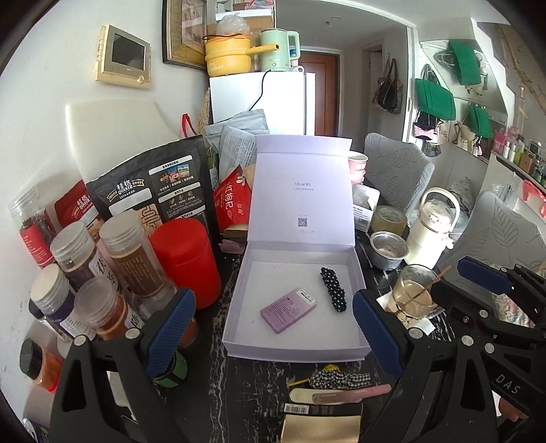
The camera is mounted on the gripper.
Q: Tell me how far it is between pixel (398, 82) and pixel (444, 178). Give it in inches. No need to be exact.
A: 43
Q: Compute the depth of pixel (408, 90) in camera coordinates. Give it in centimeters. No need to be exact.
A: 124
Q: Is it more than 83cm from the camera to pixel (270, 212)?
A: nope
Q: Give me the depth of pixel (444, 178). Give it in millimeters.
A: 1608
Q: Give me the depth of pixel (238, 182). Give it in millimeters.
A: 477
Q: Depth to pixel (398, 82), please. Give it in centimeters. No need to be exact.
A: 140
